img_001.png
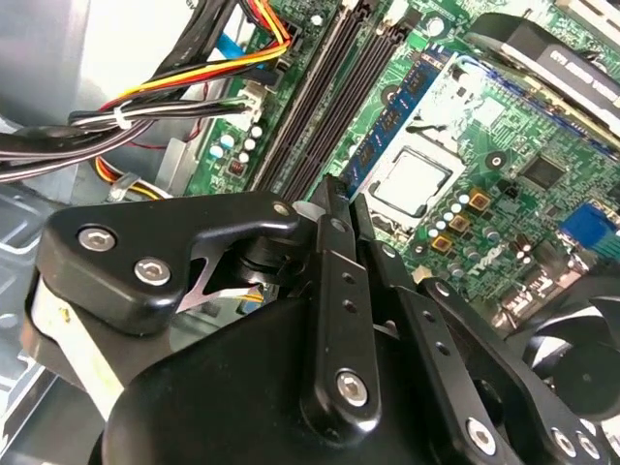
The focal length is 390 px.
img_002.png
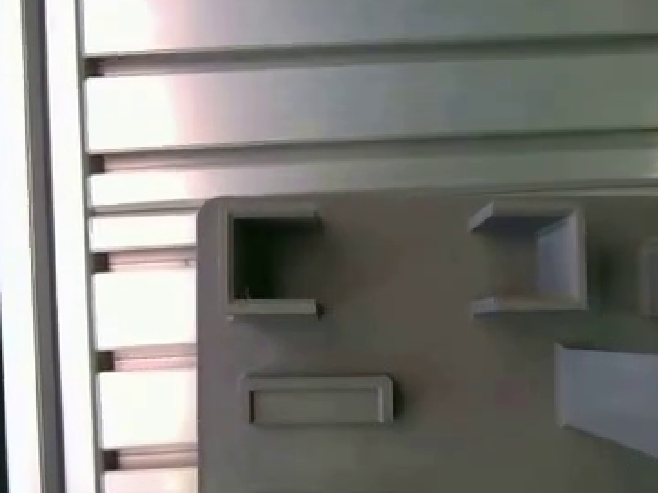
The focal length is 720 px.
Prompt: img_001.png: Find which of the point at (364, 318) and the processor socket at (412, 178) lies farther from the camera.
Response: the processor socket at (412, 178)

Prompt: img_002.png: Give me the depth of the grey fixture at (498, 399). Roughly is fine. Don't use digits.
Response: twenty-eight centimetres

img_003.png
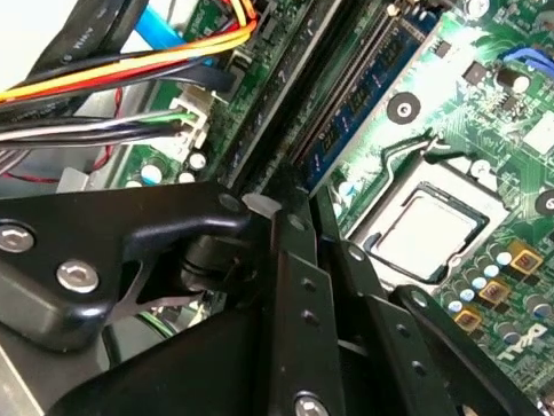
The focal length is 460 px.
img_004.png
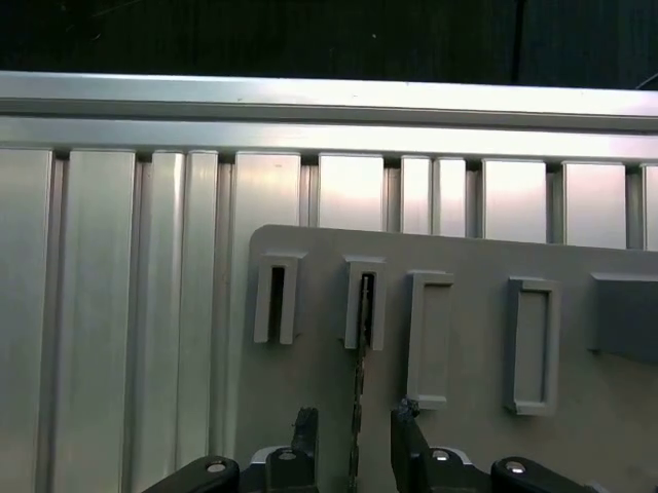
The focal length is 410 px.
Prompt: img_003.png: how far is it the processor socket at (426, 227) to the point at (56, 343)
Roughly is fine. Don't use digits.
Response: fifteen centimetres

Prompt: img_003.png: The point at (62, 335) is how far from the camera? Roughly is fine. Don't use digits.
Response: seven centimetres

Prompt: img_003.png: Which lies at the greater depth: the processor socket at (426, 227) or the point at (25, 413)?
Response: the processor socket at (426, 227)

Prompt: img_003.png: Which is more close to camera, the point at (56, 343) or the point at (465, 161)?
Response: the point at (56, 343)

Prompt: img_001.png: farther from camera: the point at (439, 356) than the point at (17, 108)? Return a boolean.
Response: false

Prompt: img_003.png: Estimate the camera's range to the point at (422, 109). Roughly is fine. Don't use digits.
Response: seventeen centimetres

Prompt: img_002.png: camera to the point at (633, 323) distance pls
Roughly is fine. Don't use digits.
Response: twenty-eight centimetres

